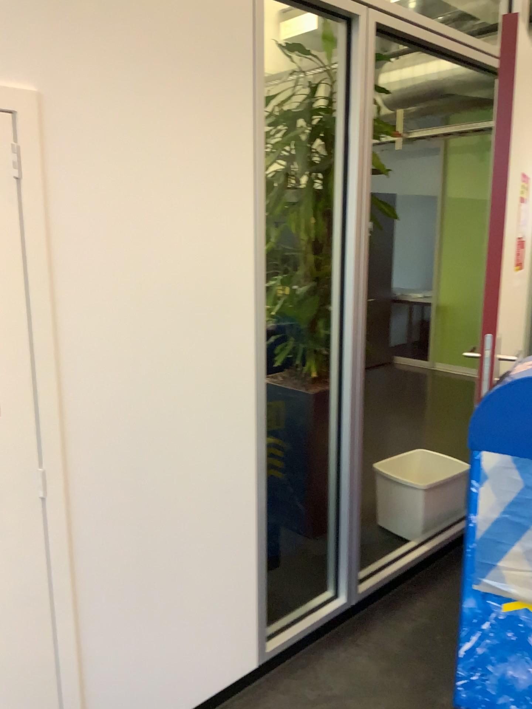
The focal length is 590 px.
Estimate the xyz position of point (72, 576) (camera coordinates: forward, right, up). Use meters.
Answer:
(1.40, -0.46, -0.54)

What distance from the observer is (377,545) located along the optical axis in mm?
2678

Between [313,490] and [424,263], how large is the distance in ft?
3.79

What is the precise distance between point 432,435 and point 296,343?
813 mm

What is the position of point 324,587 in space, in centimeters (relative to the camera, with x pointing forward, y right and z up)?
(241, 24, -98)

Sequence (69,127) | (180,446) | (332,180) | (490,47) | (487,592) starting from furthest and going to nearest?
(490,47)
(332,180)
(487,592)
(180,446)
(69,127)

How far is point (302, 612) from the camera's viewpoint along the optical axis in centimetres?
213

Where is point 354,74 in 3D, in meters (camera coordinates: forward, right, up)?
(1.88, 0.29, 0.86)

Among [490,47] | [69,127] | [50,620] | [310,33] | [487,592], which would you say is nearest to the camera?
[69,127]

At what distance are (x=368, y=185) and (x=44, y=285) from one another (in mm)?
1641

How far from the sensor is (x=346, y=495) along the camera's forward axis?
7.02 ft

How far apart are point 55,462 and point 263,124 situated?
1156mm

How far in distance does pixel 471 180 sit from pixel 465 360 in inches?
33.0

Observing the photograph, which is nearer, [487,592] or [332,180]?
[487,592]

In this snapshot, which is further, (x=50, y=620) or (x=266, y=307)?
(x=266, y=307)

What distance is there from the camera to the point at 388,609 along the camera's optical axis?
2307mm

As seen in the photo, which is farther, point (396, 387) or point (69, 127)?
point (396, 387)

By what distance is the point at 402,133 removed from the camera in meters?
2.65

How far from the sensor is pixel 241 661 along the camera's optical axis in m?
1.86

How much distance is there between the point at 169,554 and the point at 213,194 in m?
0.97

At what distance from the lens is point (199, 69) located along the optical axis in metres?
1.46

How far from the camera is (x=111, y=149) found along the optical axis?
1331mm

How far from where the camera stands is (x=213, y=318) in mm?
1596
